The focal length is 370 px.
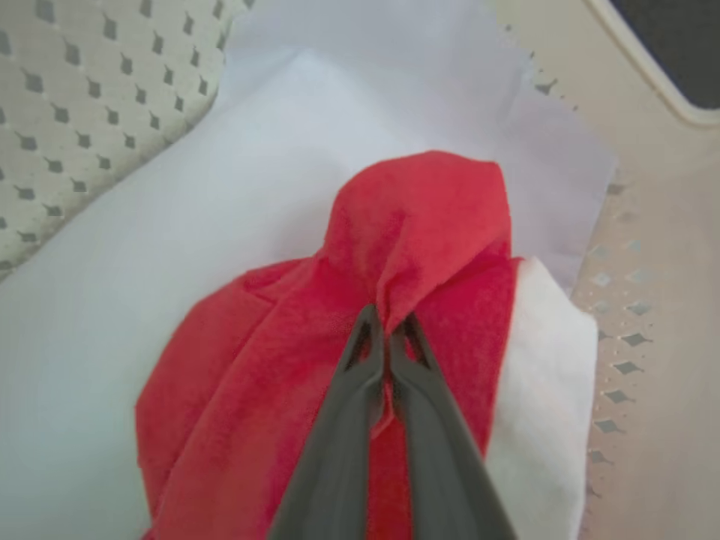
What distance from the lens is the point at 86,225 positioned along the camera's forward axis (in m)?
0.148

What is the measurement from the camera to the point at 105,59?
0.122m

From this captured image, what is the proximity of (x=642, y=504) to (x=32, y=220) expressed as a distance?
23.4cm

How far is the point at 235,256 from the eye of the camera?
16.4cm

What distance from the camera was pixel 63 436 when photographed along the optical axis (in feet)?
0.425

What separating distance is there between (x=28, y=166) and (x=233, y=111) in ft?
0.252

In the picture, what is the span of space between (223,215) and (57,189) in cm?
6.0

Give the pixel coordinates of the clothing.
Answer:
(421, 217)

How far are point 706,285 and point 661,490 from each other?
0.069 m

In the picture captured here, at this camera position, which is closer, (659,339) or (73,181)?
(659,339)

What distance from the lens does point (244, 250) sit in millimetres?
165

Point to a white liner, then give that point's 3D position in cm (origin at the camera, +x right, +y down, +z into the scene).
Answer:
(83, 263), at (-10.8, -0.2, 14.5)

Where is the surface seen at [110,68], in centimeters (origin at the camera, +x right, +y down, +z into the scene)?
(-8.3, -6.8, 12.6)

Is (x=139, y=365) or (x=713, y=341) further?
(x=139, y=365)

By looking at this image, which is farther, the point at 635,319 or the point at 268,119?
the point at 268,119

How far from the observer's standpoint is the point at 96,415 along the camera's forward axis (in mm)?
135

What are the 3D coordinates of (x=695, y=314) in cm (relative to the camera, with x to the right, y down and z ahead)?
(11.4, 1.5, 11.5)

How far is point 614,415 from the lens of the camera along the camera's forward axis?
0.404ft

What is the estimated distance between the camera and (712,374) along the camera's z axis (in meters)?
0.105
